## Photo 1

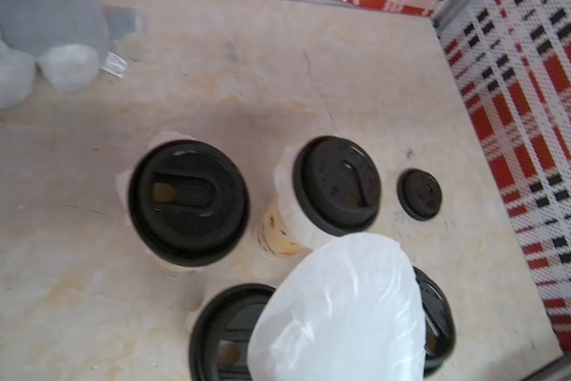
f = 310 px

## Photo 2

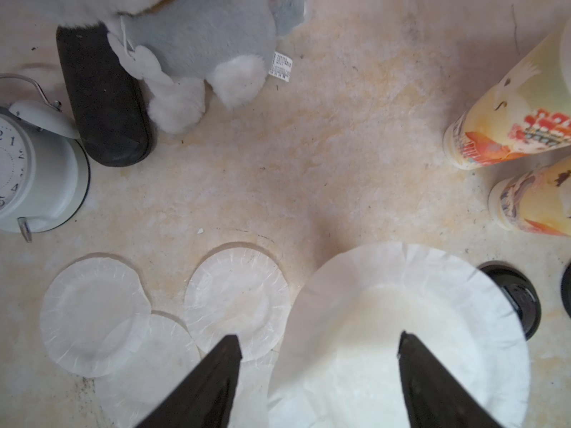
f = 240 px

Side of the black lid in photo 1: left.
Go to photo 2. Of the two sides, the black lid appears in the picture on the right.
